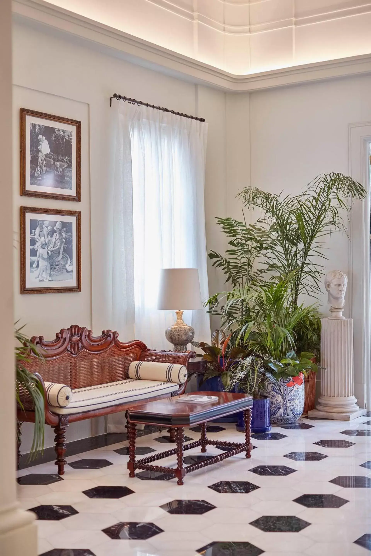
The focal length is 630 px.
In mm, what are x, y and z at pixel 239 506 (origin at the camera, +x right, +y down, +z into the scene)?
(331, 1399, 3855)

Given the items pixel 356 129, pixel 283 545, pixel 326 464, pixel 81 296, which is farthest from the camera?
pixel 356 129

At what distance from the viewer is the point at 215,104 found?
24.4 ft

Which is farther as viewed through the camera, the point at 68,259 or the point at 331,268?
the point at 331,268

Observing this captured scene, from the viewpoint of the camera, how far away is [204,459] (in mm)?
4867

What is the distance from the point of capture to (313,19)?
277 inches

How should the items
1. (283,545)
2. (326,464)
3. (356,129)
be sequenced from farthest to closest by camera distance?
(356,129) → (326,464) → (283,545)

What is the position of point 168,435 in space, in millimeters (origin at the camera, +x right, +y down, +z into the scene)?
(-155, 1464, 5852)

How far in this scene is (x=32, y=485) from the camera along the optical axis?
14.3 ft

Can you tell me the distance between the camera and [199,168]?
7020mm

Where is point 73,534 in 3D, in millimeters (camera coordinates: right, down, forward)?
(-612, 1402, 3445)

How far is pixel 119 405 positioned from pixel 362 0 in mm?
4957

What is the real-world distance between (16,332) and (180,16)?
4.22 meters

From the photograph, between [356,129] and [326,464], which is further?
[356,129]

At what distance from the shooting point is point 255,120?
24.8 feet

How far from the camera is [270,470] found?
4641 mm

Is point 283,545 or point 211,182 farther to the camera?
point 211,182

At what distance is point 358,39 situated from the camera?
22.3 ft

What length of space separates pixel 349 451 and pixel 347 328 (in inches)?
65.1

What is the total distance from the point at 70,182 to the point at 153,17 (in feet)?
6.84

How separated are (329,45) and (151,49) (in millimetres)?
2094

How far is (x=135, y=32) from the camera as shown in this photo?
621 cm

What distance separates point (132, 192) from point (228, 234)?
1.65 metres
